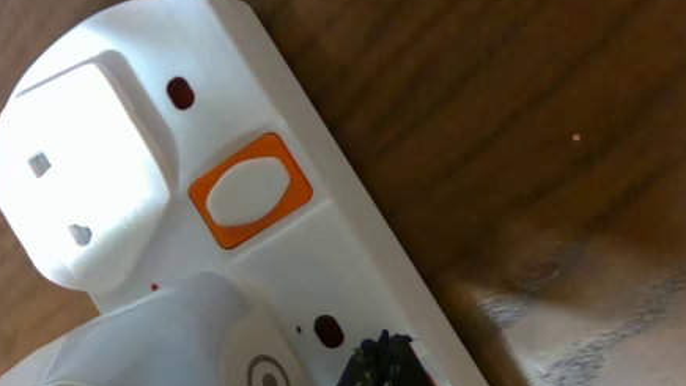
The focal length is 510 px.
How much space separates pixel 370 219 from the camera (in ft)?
0.356

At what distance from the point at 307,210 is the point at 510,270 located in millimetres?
45

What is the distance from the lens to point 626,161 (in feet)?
0.311

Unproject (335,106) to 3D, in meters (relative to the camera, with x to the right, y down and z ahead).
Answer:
(-0.001, -0.019, 0.116)

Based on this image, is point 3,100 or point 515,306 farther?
point 3,100

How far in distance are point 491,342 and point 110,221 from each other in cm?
8.7

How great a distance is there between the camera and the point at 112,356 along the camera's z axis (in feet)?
0.257

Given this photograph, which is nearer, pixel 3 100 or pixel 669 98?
pixel 669 98

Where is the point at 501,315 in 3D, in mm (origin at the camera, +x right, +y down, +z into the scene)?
(34, 27, 109)

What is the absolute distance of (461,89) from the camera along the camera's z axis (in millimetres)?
105

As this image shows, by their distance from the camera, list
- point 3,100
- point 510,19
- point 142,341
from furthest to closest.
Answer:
point 3,100 → point 510,19 → point 142,341

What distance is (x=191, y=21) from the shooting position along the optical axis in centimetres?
10.4

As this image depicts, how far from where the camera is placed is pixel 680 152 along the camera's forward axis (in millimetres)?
91

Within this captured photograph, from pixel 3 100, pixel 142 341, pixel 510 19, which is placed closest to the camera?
pixel 142 341

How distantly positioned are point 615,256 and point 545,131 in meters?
0.028

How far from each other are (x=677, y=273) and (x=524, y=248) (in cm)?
2.8

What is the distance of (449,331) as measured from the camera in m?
0.109

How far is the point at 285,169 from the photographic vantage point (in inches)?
3.99

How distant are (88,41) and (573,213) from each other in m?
0.105

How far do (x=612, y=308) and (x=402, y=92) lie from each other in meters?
0.062

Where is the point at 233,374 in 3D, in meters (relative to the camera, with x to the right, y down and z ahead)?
(-0.016, 0.027, 0.076)

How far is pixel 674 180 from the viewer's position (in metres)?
0.092
